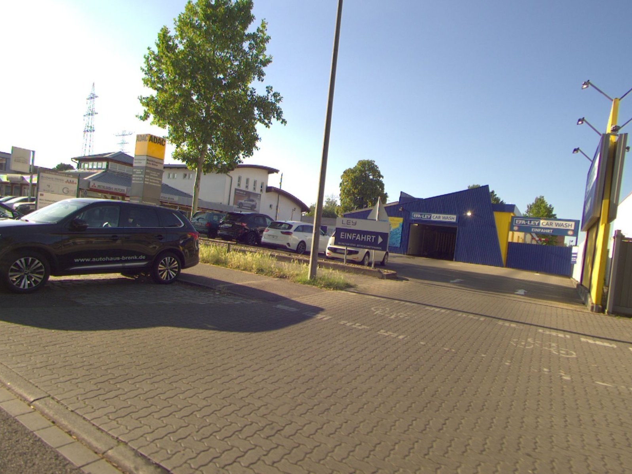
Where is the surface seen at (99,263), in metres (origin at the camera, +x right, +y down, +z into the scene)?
(-4.03, 0.48, 7.21)

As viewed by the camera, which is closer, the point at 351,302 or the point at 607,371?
the point at 607,371

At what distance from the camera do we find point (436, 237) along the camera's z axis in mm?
34024

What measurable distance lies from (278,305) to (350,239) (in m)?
7.11

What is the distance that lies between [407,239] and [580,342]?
23.4m

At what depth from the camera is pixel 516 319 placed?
27.3 ft

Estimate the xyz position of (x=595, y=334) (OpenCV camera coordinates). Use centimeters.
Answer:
(543, 182, 757)

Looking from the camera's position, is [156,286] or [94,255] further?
[156,286]

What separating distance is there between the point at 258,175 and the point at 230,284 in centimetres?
4449

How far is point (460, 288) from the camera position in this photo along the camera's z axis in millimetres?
12834

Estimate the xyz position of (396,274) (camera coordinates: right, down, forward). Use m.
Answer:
(2.80, 1.27, 13.59)

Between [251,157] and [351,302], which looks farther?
[251,157]

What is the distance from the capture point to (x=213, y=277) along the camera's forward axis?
31.9 feet

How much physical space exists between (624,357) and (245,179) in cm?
4707

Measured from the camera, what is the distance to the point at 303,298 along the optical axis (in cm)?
834

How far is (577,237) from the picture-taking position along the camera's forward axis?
80.4 feet

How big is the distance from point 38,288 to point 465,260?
26.2m

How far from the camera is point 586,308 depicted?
1109cm

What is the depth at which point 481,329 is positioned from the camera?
692 centimetres

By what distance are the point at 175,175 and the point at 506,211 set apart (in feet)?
136

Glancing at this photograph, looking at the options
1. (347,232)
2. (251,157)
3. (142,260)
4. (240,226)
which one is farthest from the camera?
(251,157)

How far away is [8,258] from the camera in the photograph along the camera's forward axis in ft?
20.1

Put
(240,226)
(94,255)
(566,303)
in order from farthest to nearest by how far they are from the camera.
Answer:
(240,226) → (566,303) → (94,255)
